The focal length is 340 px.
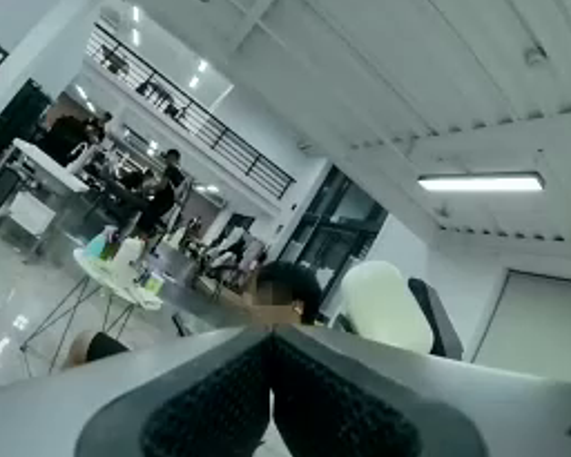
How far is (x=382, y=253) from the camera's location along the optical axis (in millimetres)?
5303

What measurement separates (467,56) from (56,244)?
12.907ft

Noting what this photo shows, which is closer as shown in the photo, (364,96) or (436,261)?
(364,96)

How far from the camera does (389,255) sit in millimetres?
5178

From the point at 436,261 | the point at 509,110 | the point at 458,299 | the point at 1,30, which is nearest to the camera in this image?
the point at 509,110

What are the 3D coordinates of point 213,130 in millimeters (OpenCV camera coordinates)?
(-1116, -1490, 4917)

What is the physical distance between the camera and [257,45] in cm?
290.7

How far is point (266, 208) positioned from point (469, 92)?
387.1cm

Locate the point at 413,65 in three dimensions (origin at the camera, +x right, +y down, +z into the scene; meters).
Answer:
(0.943, -1.136, 2.148)

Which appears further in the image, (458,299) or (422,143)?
(458,299)

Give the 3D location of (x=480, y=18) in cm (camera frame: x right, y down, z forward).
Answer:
(112.9, -112.5, 151.2)

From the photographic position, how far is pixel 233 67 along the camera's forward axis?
318.6 cm

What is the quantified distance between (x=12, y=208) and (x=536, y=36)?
3827mm

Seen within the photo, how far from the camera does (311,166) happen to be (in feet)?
18.366

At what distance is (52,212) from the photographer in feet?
8.054

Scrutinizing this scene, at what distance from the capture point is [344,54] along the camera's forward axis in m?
2.431

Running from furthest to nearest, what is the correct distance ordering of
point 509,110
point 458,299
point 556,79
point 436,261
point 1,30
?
point 436,261, point 458,299, point 1,30, point 509,110, point 556,79

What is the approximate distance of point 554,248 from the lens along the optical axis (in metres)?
3.189

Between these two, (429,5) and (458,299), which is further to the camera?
(458,299)

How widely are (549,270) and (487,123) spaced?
2117 millimetres

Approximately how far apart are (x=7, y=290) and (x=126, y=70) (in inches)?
148.15

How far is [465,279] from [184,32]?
4.354 meters

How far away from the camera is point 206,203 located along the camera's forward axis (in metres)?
5.581
